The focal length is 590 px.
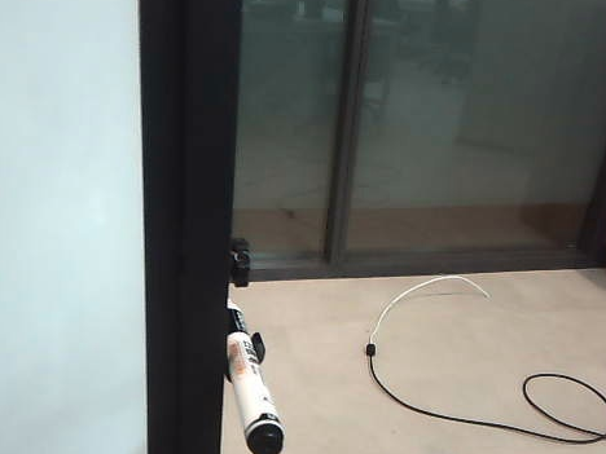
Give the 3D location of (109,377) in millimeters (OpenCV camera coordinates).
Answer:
(-93, 72, 276)

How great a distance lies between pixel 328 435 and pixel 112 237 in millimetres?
1280

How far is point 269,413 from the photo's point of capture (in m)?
0.235

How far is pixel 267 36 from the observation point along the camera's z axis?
1.794 metres

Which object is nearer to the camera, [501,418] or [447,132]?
[501,418]

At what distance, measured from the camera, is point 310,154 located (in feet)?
6.515

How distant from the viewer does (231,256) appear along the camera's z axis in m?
0.262

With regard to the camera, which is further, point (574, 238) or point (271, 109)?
point (574, 238)

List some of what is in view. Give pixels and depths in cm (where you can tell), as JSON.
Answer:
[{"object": "small black holder", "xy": [240, 260], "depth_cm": 26.5}, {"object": "pen", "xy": [251, 396], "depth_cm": 24.6}, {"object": "white cable", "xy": [411, 291]}, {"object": "black cable", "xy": [550, 404]}]

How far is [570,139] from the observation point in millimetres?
2209

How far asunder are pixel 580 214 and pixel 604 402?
3.028ft

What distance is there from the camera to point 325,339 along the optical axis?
181.1 cm

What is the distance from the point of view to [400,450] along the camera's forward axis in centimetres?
139.5

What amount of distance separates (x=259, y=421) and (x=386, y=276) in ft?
6.774

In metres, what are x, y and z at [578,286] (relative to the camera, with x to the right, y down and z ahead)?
(1.077, 0.236, 2.371)

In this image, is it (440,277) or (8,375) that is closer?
(8,375)

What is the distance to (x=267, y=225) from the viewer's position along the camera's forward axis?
205.7cm

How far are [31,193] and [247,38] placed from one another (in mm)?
1643
